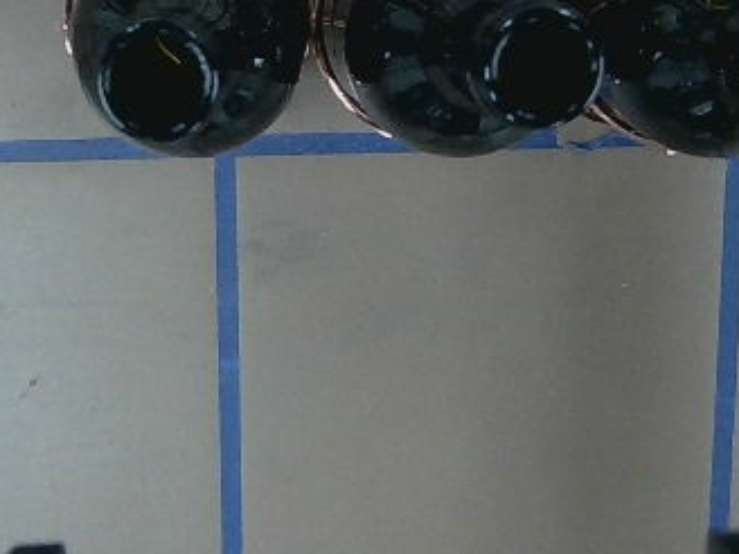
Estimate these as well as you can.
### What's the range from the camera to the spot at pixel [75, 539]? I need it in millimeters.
Close to 510 millimeters.

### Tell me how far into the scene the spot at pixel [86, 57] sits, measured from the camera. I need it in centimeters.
Estimated at 30.1 centimeters.

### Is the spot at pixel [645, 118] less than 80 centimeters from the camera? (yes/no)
Yes.

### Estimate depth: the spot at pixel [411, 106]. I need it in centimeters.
The camera is 30.8 centimeters from the spot at pixel [411, 106].

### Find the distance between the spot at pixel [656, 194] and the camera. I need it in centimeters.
Somewhere near 49.4 centimeters.

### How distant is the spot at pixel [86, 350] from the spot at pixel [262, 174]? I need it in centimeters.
I get 11.7 centimeters.

